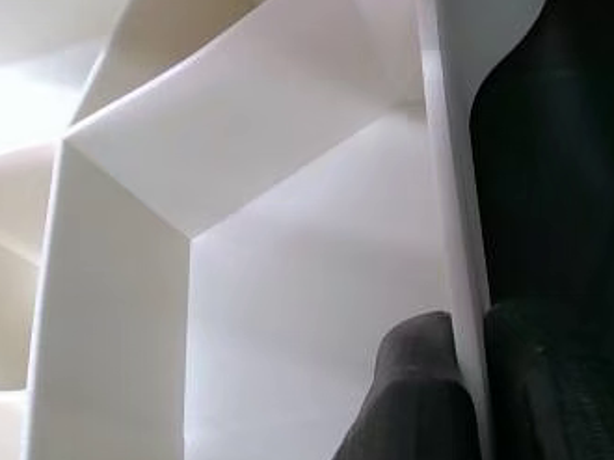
The direct distance between the surface at (198, 209) and the surface at (495, 97) works out to 61 millimetres.
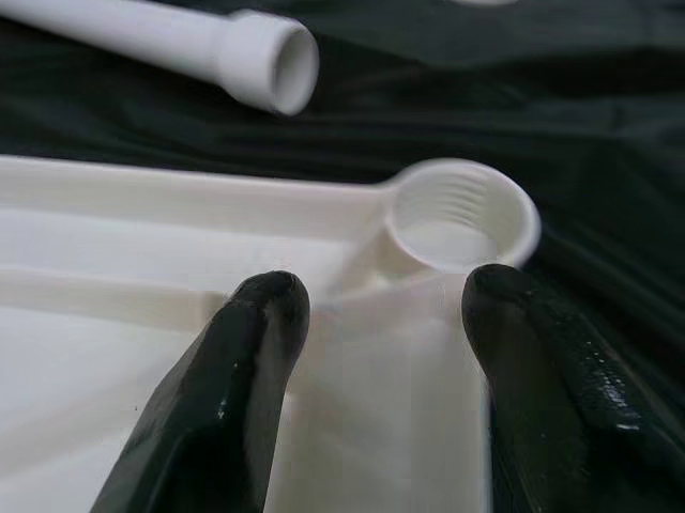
The direct distance between the surface at (228, 183) and the surface at (256, 346) works out to 99 millimetres.
